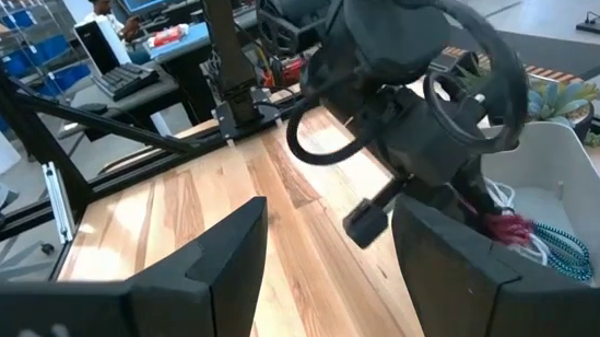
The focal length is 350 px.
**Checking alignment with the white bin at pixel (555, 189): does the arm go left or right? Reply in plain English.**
Measured against the claw, the white bin at pixel (555, 189) lies right.

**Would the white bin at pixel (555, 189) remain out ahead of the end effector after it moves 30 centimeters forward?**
nope

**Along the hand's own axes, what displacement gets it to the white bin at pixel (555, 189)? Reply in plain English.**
The fingertips will meet the white bin at pixel (555, 189) after a gripper-frame move of 26.6 centimeters right, 11.5 centimeters down and 24.2 centimeters forward.

